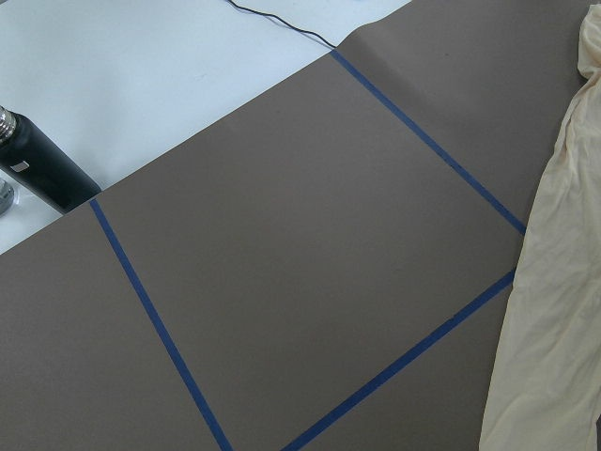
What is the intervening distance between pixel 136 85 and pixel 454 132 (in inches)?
22.50

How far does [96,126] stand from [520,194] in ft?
2.259

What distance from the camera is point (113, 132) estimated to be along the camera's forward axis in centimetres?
76.4

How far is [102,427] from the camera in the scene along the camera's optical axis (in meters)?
0.464

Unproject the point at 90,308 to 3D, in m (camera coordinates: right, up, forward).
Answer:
(-0.252, -0.097, 0.523)

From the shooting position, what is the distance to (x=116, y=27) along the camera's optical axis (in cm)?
87.6

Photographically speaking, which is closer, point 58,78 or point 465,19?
point 465,19

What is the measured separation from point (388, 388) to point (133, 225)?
0.367 m

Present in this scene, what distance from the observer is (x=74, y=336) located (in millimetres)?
510

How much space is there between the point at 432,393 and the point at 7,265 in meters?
0.538

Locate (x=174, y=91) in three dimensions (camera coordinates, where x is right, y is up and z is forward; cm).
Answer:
(-22.8, 24.6, 78.7)

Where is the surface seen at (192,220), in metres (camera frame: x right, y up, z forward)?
(-0.139, 0.010, 0.559)

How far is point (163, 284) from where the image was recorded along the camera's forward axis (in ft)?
1.724

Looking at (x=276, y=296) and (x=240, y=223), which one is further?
(x=240, y=223)

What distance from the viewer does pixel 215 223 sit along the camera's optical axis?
55.3cm

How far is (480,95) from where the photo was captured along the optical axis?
0.587m

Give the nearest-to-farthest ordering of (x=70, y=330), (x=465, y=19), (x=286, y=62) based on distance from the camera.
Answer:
(x=70, y=330), (x=465, y=19), (x=286, y=62)

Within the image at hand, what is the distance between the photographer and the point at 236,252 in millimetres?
533

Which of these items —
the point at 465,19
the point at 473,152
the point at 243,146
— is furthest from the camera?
the point at 465,19

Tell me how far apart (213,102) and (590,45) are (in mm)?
576

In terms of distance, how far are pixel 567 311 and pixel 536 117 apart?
25.3 centimetres

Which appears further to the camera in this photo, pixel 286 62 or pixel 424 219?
pixel 286 62

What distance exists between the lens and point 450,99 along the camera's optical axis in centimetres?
58.9
